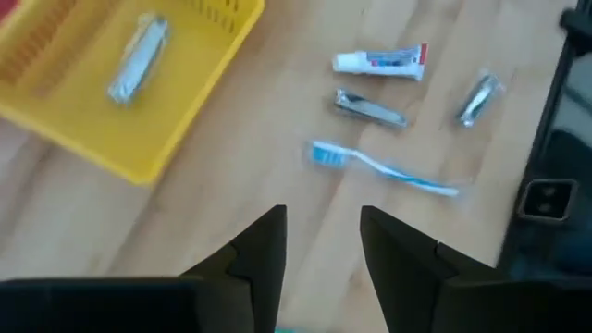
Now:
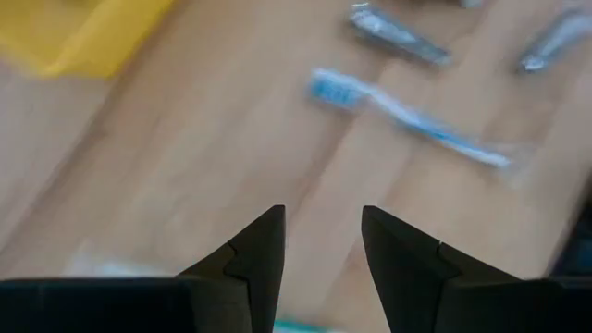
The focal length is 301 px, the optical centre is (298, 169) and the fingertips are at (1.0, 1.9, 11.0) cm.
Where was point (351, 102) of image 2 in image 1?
[341, 162]
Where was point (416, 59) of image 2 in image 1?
[384, 124]
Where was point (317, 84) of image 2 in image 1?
[314, 151]
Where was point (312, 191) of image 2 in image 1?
[316, 233]
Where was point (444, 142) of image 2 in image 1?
[410, 184]
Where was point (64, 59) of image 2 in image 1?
[154, 170]
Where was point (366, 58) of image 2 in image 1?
[347, 127]
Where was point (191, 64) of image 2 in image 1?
[220, 148]
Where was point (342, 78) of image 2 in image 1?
[332, 144]
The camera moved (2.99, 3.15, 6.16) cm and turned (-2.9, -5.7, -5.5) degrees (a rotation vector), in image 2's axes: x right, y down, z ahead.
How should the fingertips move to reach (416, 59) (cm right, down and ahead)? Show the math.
Match in image 1: (384, 124)
Lens distortion: small
Corrected for the turn = (384, 124) rotated by (2.9, 5.7, 5.5) degrees = (423, 117)
Shift in y = 117 - 59 = 58 px
Pixels from centre = 117 - 169 = -52 px
Depth = (focal length × move down - pixels from centre × move ahead) / shift = (301 × 3.15 - (-52) × 6.16) / 58 = (948.15 - (-320.32)) / 58 = 1268.47 / 58 = 21.9 cm
Right of the camera = (x - centre x) × depth / focal length = (416 - 298) × 21.9 / 301 = 8.6 cm
Down from the camera = (y - centre y) × depth / focal length = (59 - 169) × 21.9 / 301 = -8.0 cm
Offset = (right, down, depth) - fingertips = (8.6, -8.0, 21.9) - (1.0, 1.9, 11.0) = (7.6, -9.9, 10.9) cm
Between the fingers? no
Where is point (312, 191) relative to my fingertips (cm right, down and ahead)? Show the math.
Match in image 1: (316, 233)
Lens distortion: small
Corrected for the turn = (316, 233) rotated by (2.9, 5.7, 5.5) degrees = (340, 221)
Shift in y = 221 - 191 = 30 px
Pixels from centre = 221 - 169 = 52 px
Depth = (focal length × move down - pixels from centre × move ahead) / shift = (301 × 3.15 - 52 × 6.16) / 30 = (948.15 - 320.32) / 30 = 627.83 / 30 = 20.9 cm
Right of the camera = (x - centre x) × depth / focal length = (312 - 298) × 20.9 / 301 = 1.0 cm
Down from the camera = (y - centre y) × depth / focal length = (191 - 169) × 20.9 / 301 = 1.5 cm
Offset = (right, down, depth) - fingertips = (1.0, 1.5, 20.9) - (1.0, 1.9, 11.0) = (0.0, -0.4, 9.9) cm
Between the fingers? no
